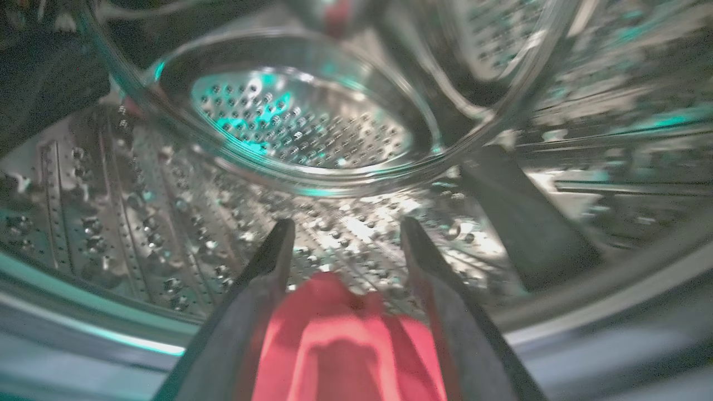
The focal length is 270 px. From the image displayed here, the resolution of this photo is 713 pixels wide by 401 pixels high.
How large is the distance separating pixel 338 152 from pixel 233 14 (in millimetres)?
194

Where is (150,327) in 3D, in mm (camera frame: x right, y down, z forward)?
(-98, 64, 128)

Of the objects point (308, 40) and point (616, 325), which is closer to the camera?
point (616, 325)

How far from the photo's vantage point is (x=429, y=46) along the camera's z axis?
0.301 m

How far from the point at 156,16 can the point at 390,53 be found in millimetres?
244

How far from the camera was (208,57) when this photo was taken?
29.5cm

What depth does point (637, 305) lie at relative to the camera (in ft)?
0.328

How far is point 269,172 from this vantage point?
0.372 meters

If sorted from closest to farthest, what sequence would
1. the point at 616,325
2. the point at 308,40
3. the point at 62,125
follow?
the point at 616,325 < the point at 62,125 < the point at 308,40

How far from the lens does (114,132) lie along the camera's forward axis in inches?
10.15

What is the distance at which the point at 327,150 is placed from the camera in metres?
0.378

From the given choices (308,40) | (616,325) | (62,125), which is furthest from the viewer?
(308,40)

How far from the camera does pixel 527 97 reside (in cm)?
32.0

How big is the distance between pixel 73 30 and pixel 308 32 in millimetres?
210

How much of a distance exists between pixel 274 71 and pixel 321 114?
0.072 metres

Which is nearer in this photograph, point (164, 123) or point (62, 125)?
point (62, 125)

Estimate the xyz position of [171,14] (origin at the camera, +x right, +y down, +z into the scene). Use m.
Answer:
(-0.183, -0.180, 0.264)

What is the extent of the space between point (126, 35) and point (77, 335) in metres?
0.297

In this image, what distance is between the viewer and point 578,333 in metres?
0.109

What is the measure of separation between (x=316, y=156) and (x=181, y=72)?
7.19 inches

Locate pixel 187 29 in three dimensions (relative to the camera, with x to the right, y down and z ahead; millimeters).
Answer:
(-172, -169, 274)

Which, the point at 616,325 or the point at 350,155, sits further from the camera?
the point at 350,155

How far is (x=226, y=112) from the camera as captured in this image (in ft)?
1.095
